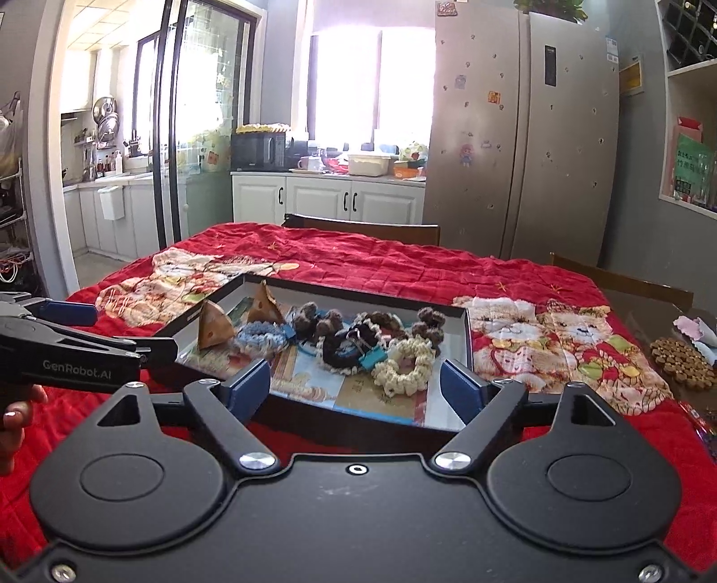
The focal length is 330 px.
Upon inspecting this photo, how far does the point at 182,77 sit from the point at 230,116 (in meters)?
0.569

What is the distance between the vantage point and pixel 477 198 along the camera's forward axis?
1.413 metres

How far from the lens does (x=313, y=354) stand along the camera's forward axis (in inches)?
14.22

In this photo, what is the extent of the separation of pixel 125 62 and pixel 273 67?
7.553ft

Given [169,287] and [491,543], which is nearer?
[491,543]

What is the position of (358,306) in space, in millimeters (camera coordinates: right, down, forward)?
(3, 32, 439)

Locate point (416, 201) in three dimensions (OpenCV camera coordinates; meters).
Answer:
(0.345, -0.466, 1.857)

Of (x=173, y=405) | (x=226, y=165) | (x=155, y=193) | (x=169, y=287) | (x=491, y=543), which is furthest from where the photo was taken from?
(x=226, y=165)

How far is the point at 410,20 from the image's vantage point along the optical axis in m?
1.790

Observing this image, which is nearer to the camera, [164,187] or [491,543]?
[491,543]

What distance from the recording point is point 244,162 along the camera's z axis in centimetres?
215.1

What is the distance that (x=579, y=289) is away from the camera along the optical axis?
1.822ft

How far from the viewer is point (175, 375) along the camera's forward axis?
27.8 cm

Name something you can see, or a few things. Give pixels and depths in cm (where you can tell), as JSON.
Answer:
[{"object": "teal clip", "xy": [372, 357], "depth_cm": 33.2}, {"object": "cream scrunchie", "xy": [406, 366]}]

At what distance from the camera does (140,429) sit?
0.057 m

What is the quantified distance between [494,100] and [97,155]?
397.7 centimetres

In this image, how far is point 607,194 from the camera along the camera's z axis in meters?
1.196

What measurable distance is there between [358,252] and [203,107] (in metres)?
1.980
